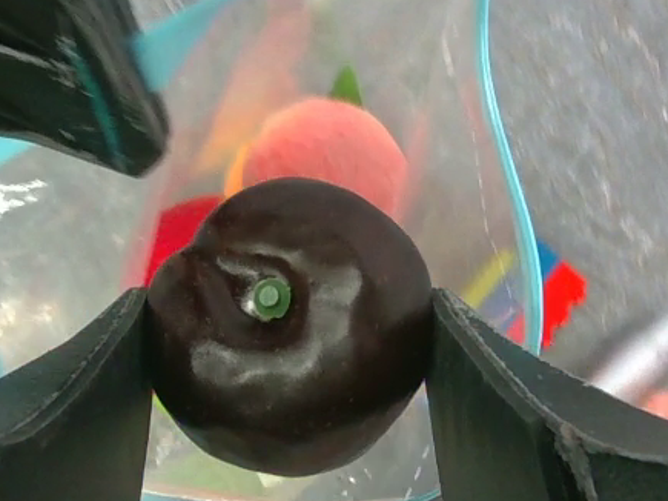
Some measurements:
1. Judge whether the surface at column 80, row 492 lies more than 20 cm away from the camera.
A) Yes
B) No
B
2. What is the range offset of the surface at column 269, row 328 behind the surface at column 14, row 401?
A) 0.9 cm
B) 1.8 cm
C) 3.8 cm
C
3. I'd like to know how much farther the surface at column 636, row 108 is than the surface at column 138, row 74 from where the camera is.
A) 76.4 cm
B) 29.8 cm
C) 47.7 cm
B
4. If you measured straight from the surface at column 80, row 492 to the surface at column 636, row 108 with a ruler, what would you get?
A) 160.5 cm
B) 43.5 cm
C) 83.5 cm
B
